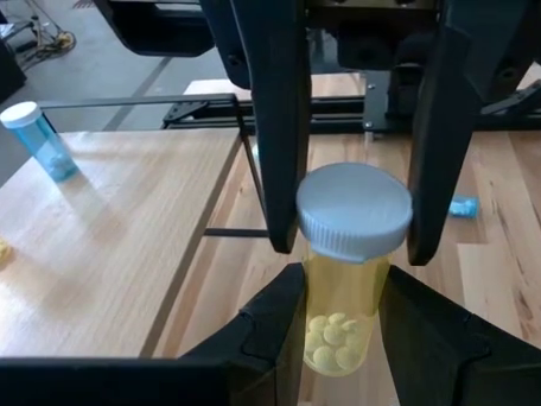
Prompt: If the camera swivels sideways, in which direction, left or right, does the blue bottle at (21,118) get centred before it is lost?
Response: left

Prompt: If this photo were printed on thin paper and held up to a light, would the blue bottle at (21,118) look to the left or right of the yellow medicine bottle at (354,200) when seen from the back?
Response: right

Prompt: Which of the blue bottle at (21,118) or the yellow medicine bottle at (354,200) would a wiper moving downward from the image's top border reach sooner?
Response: the blue bottle

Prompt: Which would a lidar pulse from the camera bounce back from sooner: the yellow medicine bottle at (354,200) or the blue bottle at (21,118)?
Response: the yellow medicine bottle

